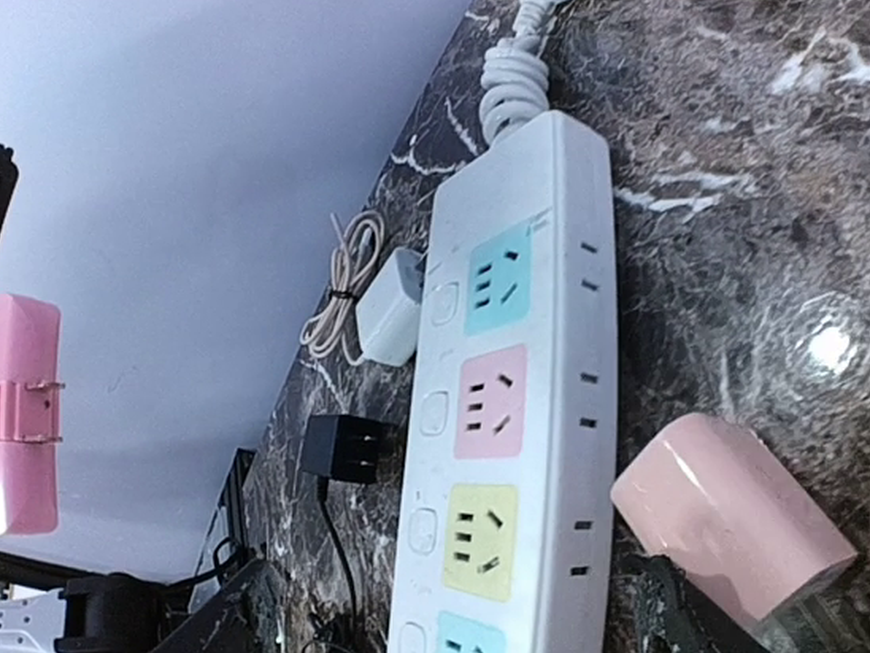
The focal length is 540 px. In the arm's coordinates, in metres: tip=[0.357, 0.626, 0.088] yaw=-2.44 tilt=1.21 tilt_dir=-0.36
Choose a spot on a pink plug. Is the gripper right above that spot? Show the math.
Pink plug: at (708, 499)
Where the gripper would land: (661, 577)
Error right in the picture ≈ 0.031 m
Error up in the picture ≈ 0.015 m
Picture right, in the arm's axes = (cos(yaw), sin(yaw)) = (cos(-2.44), sin(-2.44)) = (-0.764, -0.645)
Picture up, in the arm's axes = (-sin(yaw), cos(yaw)) = (0.645, -0.764)
Move = error right × picture right + error up × picture up = 0.031 × (-0.764, -0.645) + 0.015 × (0.645, -0.764) = (-0.014, -0.031) m
Target = tip + move = (0.357, 0.626) + (-0.014, -0.031) = (0.343, 0.595) m
Distance to move = √((-0.014)² + (-0.031)²) = 0.034 m
Lined up (within 0.02 m)? 0.034 ≥ 0.02, so no
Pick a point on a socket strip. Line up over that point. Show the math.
Socket strip: at (504, 547)
Where the gripper would land: (661, 577)
Error right in the picture ≈ -0.032 m
Error up in the picture ≈ 0.013 m
Picture right, in the arm's axes = (cos(yaw), sin(yaw)) = (cos(-2.44), sin(-2.44)) = (-0.764, -0.645)
Picture up, in the arm's axes = (-sin(yaw), cos(yaw)) = (0.645, -0.764)
Move = error right × picture right + error up × picture up = -0.032 × (-0.764, -0.645) + 0.013 × (0.645, -0.764) = (0.033, 0.011) m
Target = tip + move = (0.357, 0.626) + (0.033, 0.011) = (0.390, 0.637) m
Distance to move = √(0.033² + 0.011²) = 0.035 m
Already lined up (within 0.02 m)? 0.035 ≥ 0.02, so no
